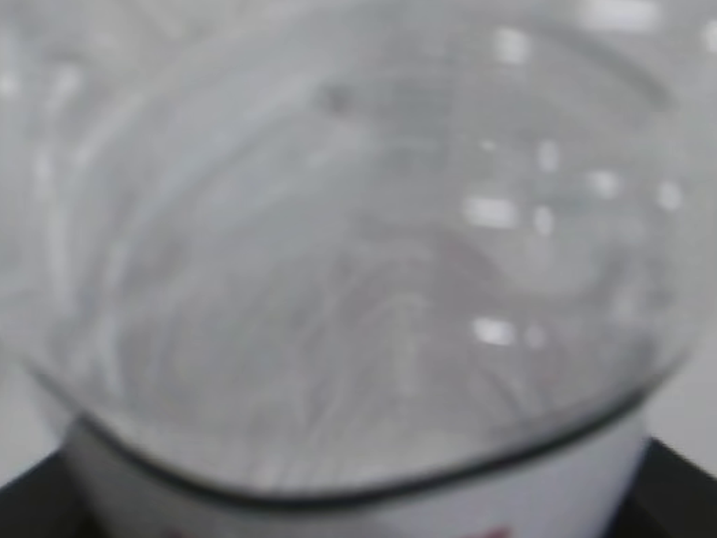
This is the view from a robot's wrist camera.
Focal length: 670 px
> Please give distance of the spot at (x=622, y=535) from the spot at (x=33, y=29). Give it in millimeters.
About 313 millimeters.
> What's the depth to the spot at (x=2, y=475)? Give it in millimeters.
About 379 millimeters.
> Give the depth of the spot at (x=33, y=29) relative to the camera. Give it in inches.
About 11.7 inches.
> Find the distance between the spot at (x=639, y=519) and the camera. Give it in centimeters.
About 7.2 centimeters.
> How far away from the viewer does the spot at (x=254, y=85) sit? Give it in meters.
About 0.295 meters.
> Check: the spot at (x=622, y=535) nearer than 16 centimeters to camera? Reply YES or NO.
YES.
